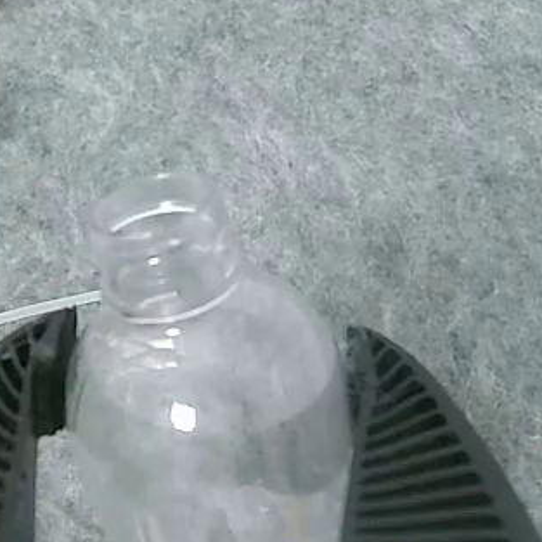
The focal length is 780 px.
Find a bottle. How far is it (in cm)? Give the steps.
Location: (208, 404)
Edges: (68, 401), (345, 401)
Apparent size = 345 - 68 = 277 px
Real size ≈ 4.4 cm
Distance from the camera = focal length · real size / apparent size = 780 · 4.4 / 277 = 12.4 cm
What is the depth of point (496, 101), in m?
0.265
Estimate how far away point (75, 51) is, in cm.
24.5
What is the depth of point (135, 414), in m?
0.122
